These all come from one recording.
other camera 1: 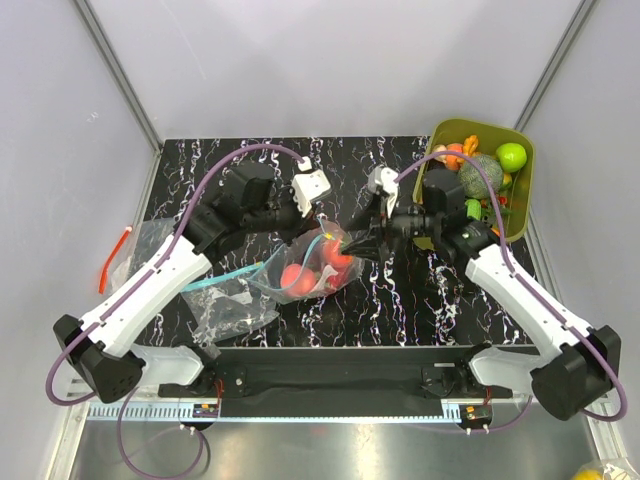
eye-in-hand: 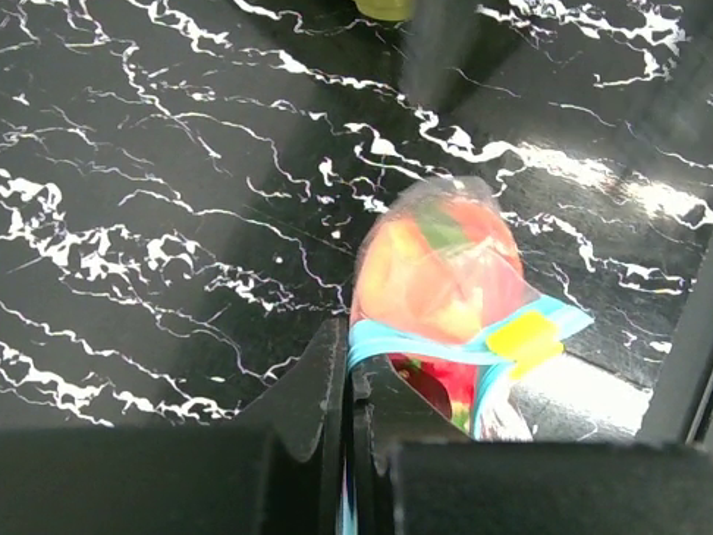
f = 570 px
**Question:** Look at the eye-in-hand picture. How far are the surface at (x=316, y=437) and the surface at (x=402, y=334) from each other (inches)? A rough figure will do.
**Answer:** 2

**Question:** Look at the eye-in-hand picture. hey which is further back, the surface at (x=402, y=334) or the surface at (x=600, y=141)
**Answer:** surface at (x=600, y=141)

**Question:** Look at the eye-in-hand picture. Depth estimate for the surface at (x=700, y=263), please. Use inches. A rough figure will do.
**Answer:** 16

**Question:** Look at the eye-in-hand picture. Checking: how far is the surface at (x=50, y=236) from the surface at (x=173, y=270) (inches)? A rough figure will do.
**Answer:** 4

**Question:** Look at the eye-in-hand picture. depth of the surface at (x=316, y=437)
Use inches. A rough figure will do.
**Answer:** 3

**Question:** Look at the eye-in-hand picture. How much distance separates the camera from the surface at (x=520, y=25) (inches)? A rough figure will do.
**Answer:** 18

